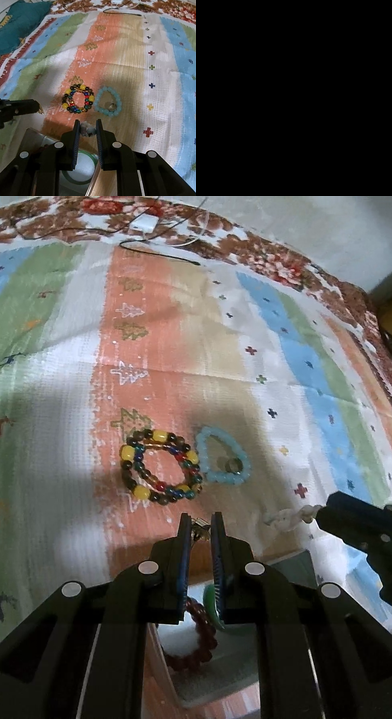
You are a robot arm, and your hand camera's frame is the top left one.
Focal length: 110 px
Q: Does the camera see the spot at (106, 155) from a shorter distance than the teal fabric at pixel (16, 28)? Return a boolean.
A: True
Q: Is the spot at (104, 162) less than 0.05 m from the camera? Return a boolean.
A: False
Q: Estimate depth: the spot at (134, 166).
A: It's 5.6 cm away.
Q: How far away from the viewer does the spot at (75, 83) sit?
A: Around 29.3 cm.
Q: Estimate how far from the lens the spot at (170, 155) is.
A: About 17.1 cm.
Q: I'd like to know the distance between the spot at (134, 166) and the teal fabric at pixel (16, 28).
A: I get 78.5 cm.
